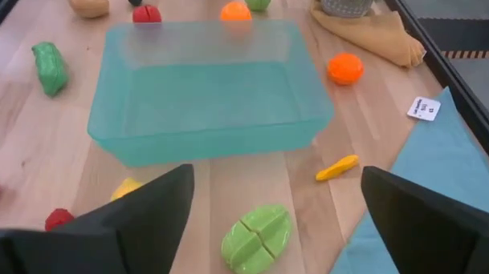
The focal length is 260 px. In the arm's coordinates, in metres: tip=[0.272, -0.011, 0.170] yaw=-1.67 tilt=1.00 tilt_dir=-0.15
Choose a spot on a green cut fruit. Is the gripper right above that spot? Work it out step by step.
Green cut fruit: at (257, 238)
Spot straight below the gripper: (255, 257)
Error right in the picture ≈ 0.001 m
Error up in the picture ≈ 0.015 m
Picture right, in the arm's axes = (cos(yaw), sin(yaw)) = (cos(-1.67), sin(-1.67)) = (-0.099, -0.995)
Picture up, in the arm's axes = (-sin(yaw), cos(yaw)) = (0.995, -0.099)
Move = error right × picture right + error up × picture up = 0.001 × (-0.099, -0.995) + 0.015 × (0.995, -0.099) = (0.015, -0.002) m
New position = tip + move = (0.272, -0.011) + (0.015, -0.002) = (0.287, -0.013) m
Length of the move = √(0.015² + (-0.002)²) = 0.015 m
Lined up (within 0.02 m)? 0.015 < 0.02, so yes
